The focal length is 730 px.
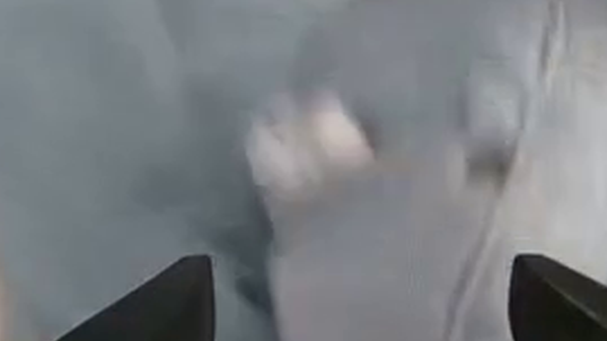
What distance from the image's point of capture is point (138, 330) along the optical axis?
0.079 meters

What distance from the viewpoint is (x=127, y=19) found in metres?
0.334

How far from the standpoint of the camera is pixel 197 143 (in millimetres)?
328

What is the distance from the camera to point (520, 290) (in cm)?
10.3

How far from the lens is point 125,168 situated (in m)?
0.317

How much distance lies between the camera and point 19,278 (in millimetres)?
286

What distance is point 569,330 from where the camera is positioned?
8.7 centimetres

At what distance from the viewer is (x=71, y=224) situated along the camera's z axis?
0.988 ft

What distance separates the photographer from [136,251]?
303mm
